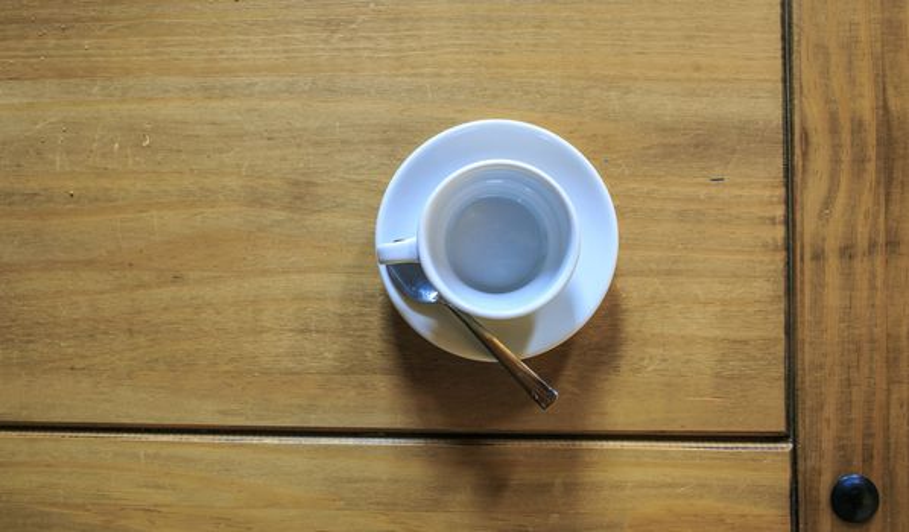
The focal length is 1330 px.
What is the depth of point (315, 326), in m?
0.786
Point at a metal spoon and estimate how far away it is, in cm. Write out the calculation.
Location: (488, 339)
Endpoints: (386, 265), (554, 400)
Span in the image = √((554 - 386)² + (400 - 265)²) = 216 px
True span ≈ 12.1 cm
Distance from the camera = focal length · true span / span in the image = 1330 · 12.1 / 216 = 74.5 cm
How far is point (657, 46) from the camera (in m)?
0.779
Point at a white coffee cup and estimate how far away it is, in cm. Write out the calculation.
Location: (494, 239)
Endpoints: (377, 251), (578, 231)
Span in the image = √((578 - 377)² + (251 - 231)²) = 202 px
True span ≈ 11.2 cm
Distance from the camera = focal length · true span / span in the image = 1330 · 11.2 / 202 = 73.7 cm
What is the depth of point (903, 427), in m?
0.775
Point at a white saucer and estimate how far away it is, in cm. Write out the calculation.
Location: (549, 163)
Endpoints: (437, 136), (576, 330)
Span in the image = √((576 - 437)² + (330 - 136)²) = 239 px
True span ≈ 13.5 cm
Distance from the camera = focal length · true span / span in the image = 1330 · 13.5 / 239 = 75.1 cm
